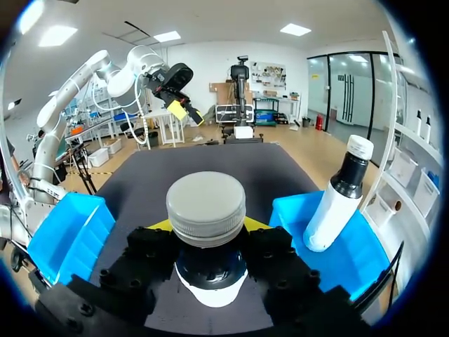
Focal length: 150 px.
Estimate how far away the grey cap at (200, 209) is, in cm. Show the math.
True size ~ 4.2 cm
Opposite edges: (167, 211), (246, 207)
Apparent size = sqrt((246 - 167)**2 + (211 - 207)**2) = 79 px
Depth = focal length * true size / apparent size = 150 * 4.2 / 79 = 8.0 cm
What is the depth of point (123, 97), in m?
0.380
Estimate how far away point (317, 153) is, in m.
2.182
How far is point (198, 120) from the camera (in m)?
0.382
